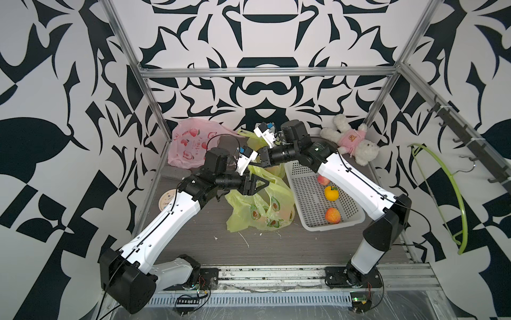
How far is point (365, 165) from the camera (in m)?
1.076
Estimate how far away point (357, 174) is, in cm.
50.1
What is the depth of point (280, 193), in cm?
73.4
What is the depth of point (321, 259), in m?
0.800
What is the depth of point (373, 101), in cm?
109.0
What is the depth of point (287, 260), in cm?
80.1
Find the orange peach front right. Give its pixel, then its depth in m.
(332, 215), 0.849 m
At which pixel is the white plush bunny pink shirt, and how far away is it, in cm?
(353, 142), 109.6 cm
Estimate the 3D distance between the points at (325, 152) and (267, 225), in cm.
38.6
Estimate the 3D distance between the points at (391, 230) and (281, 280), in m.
0.487
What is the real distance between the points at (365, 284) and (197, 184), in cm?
70.9
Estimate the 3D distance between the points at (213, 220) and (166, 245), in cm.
43.9
